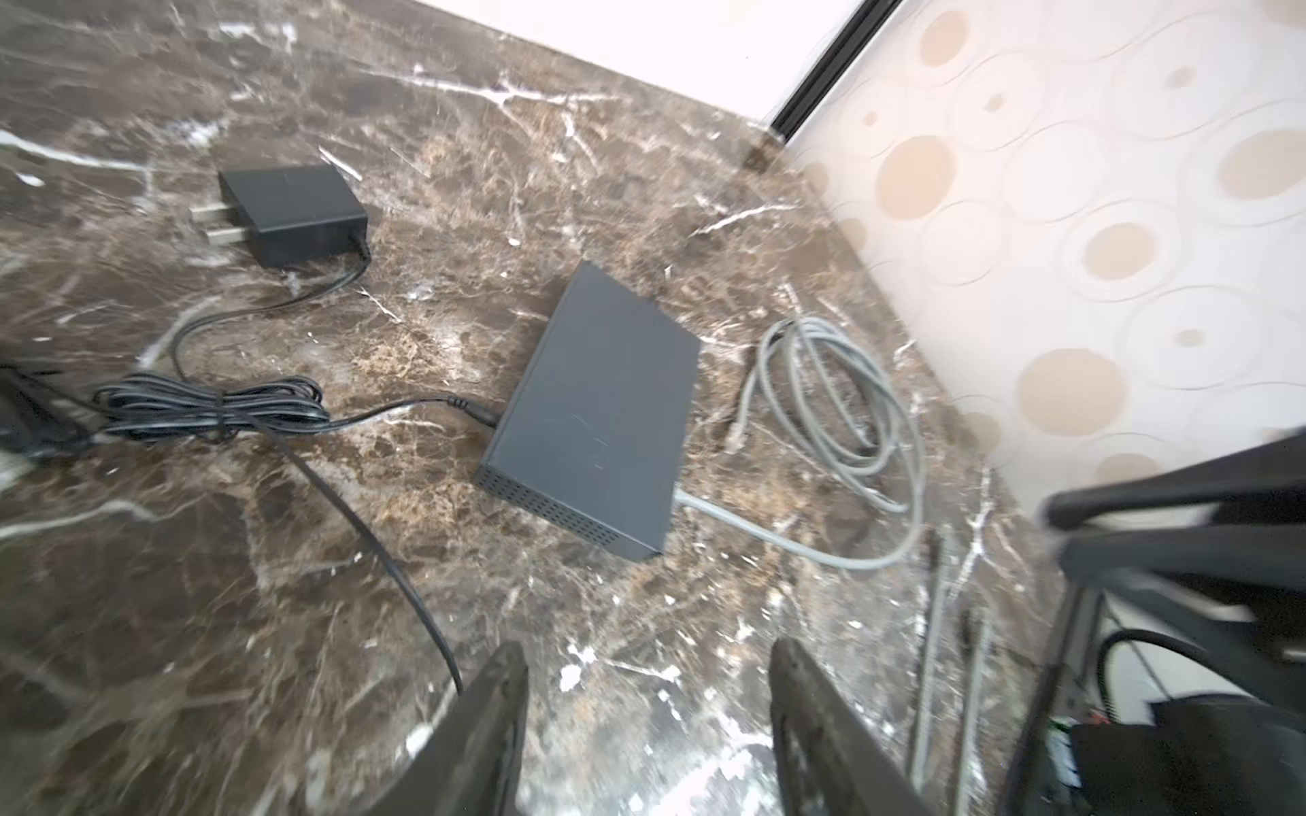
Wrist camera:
Given the grey box @ (582, 454) and the plug @ (292, 211), the object that is smaller in reality is the plug.
In image terms, the vertical direction the grey box @ (582, 454) must move to reach the plug @ (292, 211) is up.
Carrying the grey box @ (582, 454) to the plug @ (292, 211) means a horizontal move to the left in the frame.
